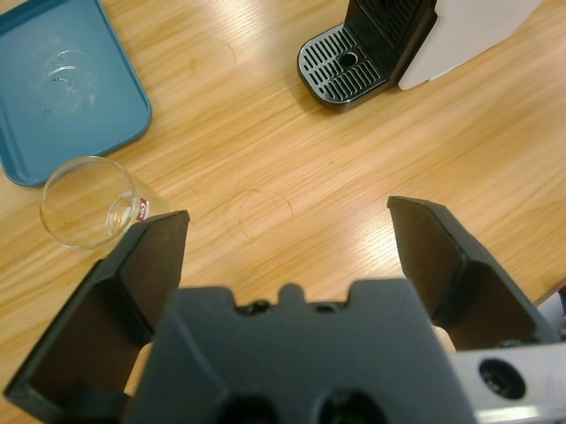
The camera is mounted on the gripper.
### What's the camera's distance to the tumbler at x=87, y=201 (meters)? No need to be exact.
0.28m

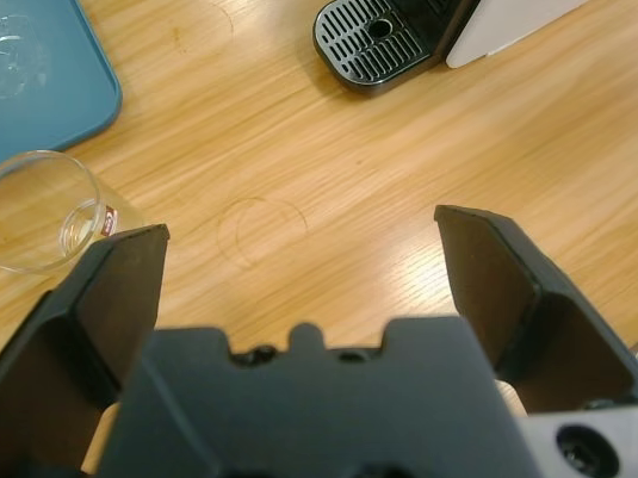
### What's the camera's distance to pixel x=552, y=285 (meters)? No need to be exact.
0.08m

